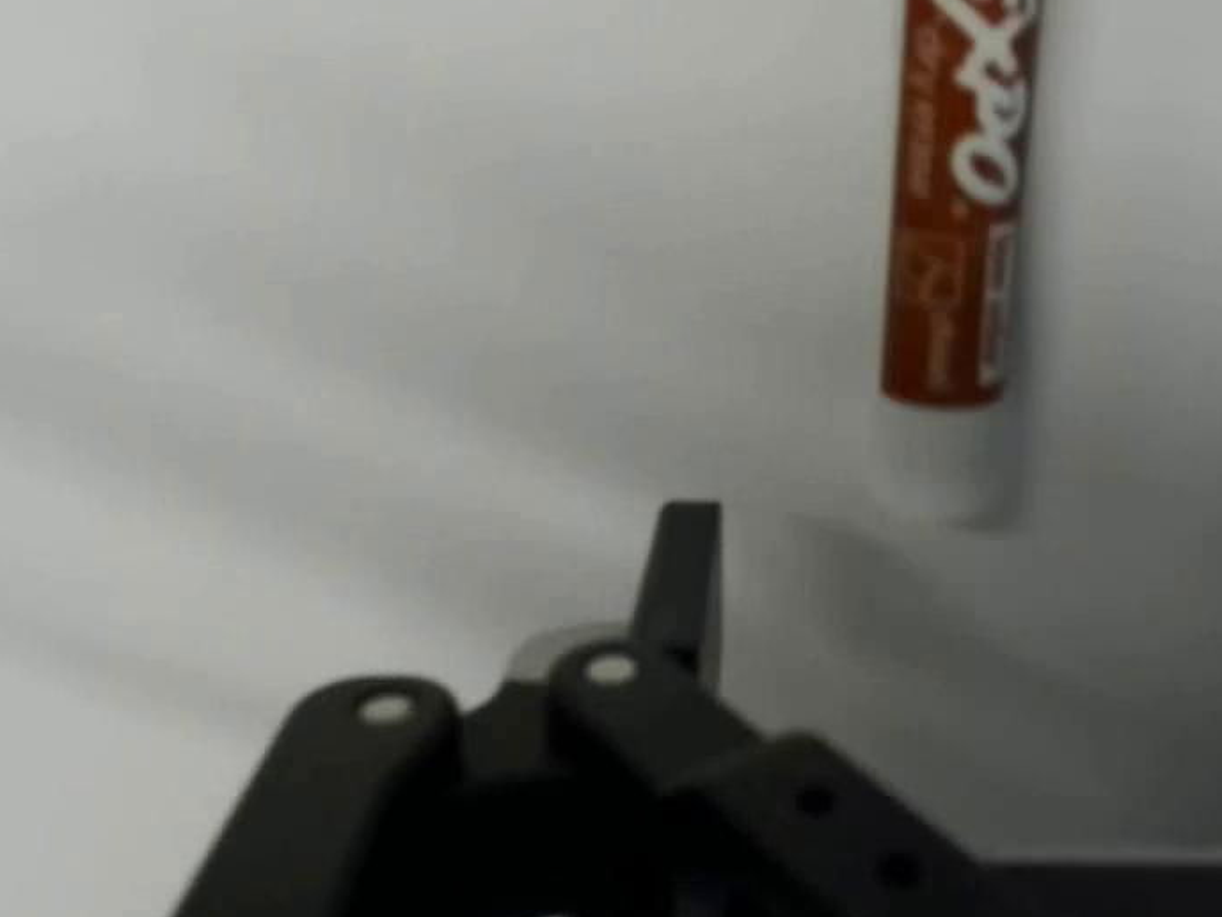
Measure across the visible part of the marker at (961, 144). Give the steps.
Real size ≈ 1.5 cm
Edge pixels: (899, 141), (1026, 148)
Apparent size = √((1026 − 899)² + (148 − 141)²) = 127 px
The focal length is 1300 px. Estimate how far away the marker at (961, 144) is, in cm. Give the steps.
Depth = focal length × real size / apparent size = 1300 × 1.5 / 127 = 15.4 cm
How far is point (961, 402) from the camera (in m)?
0.168
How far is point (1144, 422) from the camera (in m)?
0.185
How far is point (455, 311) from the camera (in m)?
0.178
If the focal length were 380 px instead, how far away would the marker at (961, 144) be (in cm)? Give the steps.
Depth = focal length × real size / apparent size = 380 × 1.5 / 127 = 4.5 cm
